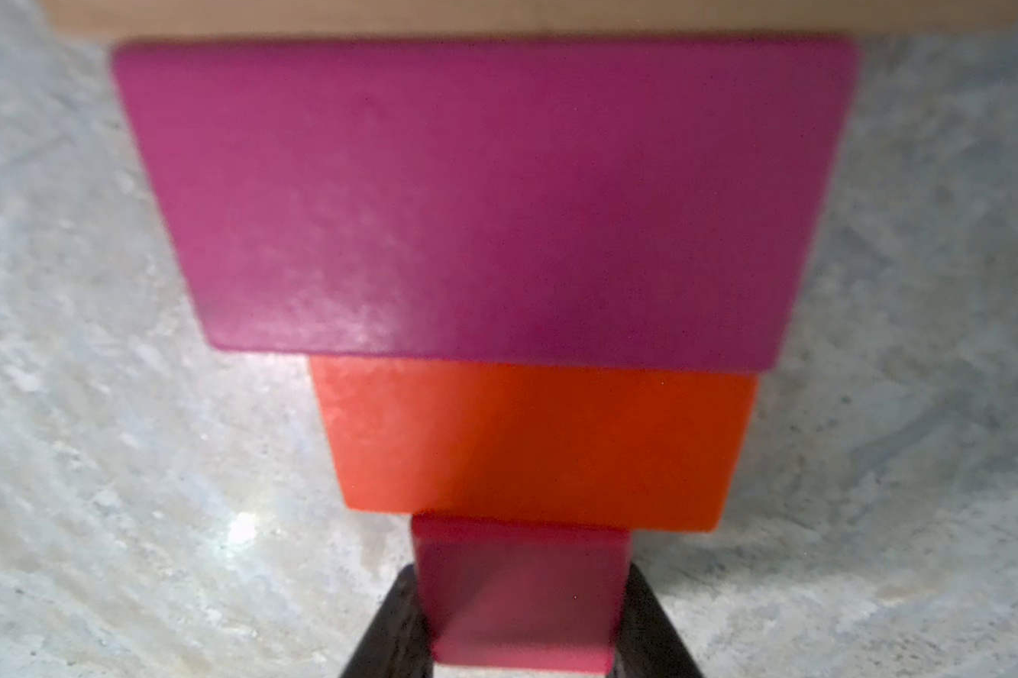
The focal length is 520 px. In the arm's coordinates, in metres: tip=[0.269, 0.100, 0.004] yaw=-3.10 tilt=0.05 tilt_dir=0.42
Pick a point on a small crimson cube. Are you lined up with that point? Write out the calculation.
Small crimson cube: pixel (524, 614)
Spot straight below the gripper: (513, 631)
Error right in the image ≈ 0.002 m
Error up in the image ≈ 0.014 m
Image right, in the arm's axes = (cos(yaw), sin(yaw)) = (cos(-3.10), sin(-3.10)) = (-0.999, -0.042)
Image up, in the arm's axes = (-sin(yaw), cos(yaw)) = (0.042, -0.999)
Move = error right * image right + error up * image up = 0.002 * (-0.999, -0.042) + 0.014 * (0.042, -0.999) = (-0.001, -0.014) m
Target = tip + move = (0.269, 0.100) + (-0.001, -0.014) = (0.268, 0.086) m
Distance to move = sqrt((-0.001)^2 + (-0.014)^2) = 0.014 m
Lined up (within 0.02 m)? 0.014 < 0.02, so yes
